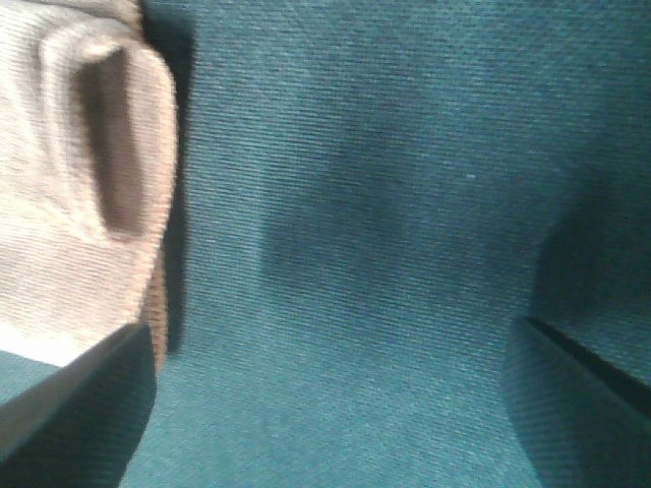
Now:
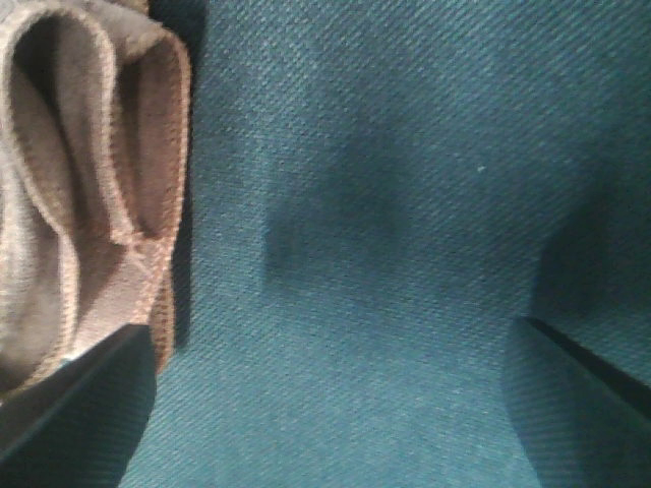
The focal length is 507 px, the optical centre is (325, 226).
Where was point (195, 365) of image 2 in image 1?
[188, 372]
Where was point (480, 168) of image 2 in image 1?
[470, 176]
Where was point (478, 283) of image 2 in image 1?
[469, 290]
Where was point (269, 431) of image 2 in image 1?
[261, 438]
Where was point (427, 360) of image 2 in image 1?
[419, 367]
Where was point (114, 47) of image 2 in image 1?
moved
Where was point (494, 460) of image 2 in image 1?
[486, 466]
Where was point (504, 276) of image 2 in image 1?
[494, 283]
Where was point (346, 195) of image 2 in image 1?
[338, 203]
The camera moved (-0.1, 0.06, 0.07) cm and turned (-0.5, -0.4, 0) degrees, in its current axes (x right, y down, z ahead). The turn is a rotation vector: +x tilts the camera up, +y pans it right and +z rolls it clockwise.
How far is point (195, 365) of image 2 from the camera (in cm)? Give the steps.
Same point in image 1: (188, 372)
Lens distortion: small
Without the rotation = (188, 372) rotated by (0.5, 0.4, 0) degrees = (192, 367)
Disparity in x = 192 - 195 = -3 px, too small to triangulate
Estimated depth ≈ 14.4 cm
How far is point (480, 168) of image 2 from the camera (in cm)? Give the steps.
Same point in image 1: (470, 176)
Lens distortion: small
Without the rotation = (470, 176) rotated by (0.5, 0.4, 0) degrees = (474, 171)
Disparity in x = 474 - 480 = -6 px, too small to triangulate
Estimated depth ≈ 10.8 cm
